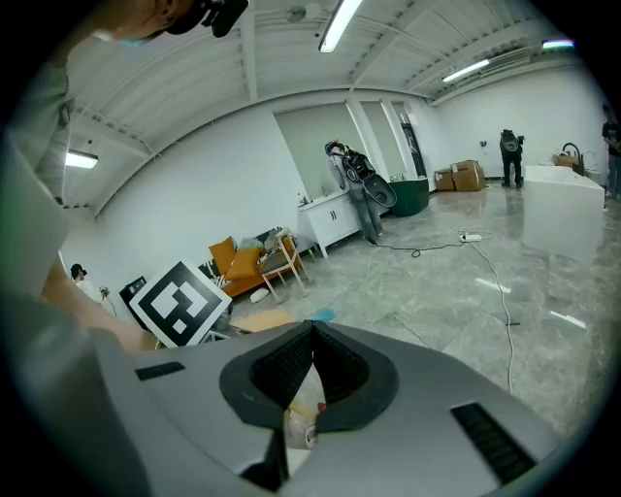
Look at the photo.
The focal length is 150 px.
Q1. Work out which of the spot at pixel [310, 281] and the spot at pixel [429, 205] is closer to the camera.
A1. the spot at pixel [310, 281]

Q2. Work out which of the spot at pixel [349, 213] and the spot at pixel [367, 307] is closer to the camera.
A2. the spot at pixel [367, 307]

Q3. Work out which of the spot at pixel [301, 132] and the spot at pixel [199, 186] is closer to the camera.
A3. the spot at pixel [199, 186]

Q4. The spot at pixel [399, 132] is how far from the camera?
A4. ~2.53 m

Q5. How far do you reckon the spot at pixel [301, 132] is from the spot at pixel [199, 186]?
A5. ~1.91 m

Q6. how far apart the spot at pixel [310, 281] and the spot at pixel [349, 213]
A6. ~1.14 m

